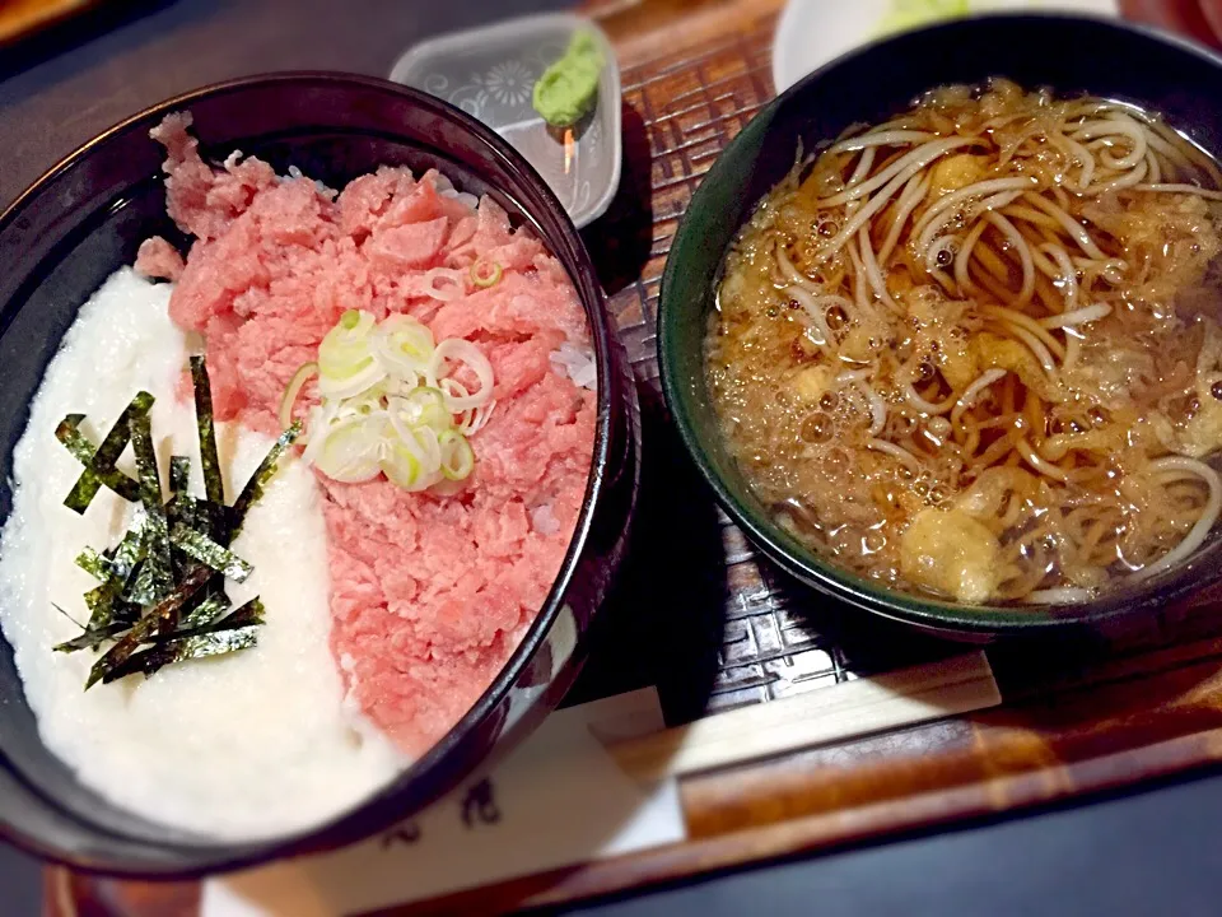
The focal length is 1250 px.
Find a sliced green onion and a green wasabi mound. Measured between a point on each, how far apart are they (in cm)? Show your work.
Sliced green onion: pixel (392, 404), depth ~ 27.8 cm
Green wasabi mound: pixel (570, 82), depth ~ 35.3 cm
Offset in the image plane ~ 10.1 cm
Depth offset = 35.3 - 27.8 = 7.5 cm
Straight-line distance = sqrt(offset in the image plane**2 + depth offset**2) = sqrt(10.1**2 + 7.5**2) = 12.6 cm
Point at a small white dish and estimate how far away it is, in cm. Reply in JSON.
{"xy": [511, 110], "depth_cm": 37.1}
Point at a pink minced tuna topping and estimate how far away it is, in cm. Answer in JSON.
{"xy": [381, 533], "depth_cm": 27.7}
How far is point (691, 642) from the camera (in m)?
0.297
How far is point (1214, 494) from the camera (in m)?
0.268
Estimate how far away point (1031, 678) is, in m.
0.285
